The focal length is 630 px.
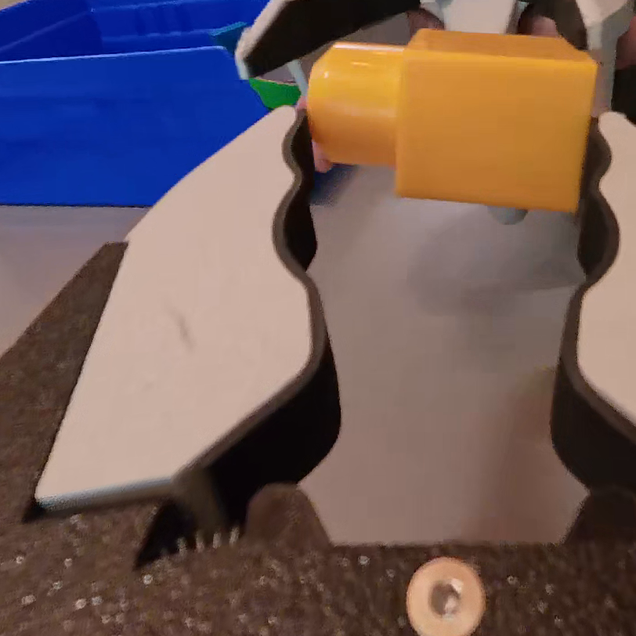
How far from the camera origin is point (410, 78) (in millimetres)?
114

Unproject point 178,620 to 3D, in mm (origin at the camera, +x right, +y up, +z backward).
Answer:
(-9, -21, -58)

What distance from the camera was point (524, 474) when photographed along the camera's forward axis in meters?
0.207

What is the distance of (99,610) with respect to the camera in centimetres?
6.0

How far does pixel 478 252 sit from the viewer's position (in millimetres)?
294

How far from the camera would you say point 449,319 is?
26.7 centimetres

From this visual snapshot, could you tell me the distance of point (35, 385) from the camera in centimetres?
8.2

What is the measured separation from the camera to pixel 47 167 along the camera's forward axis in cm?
41.6

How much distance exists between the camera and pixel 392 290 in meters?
0.292

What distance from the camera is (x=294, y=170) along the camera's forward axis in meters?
0.105
